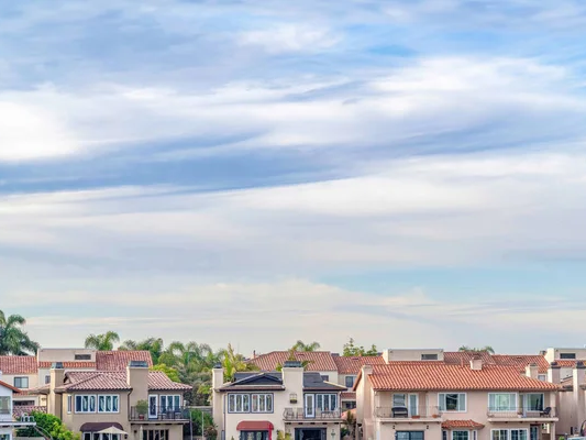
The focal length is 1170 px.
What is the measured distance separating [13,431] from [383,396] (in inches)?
963

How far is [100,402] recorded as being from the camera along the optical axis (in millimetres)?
78543

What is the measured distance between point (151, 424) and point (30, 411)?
8087mm

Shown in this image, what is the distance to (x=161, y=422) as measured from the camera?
79.3 metres

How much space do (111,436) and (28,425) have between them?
6.37m

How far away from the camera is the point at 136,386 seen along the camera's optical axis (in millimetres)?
79525

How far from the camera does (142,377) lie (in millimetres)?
79772

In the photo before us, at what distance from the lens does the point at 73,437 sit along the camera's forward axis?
7512cm

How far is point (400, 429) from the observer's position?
79.1 m

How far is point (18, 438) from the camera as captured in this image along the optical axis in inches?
2951

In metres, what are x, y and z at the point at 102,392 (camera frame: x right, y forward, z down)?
(-12.77, 78.48, 11.56)

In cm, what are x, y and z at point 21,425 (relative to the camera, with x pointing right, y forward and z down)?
(-1704, 7339, 1287)

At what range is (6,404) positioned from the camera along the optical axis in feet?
246

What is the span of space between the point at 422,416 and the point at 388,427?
250cm

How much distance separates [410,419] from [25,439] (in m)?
25.3

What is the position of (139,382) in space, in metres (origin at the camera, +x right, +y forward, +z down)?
(-10.49, 79.65, 11.06)

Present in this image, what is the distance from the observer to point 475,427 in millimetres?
79153

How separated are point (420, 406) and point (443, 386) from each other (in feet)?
6.82
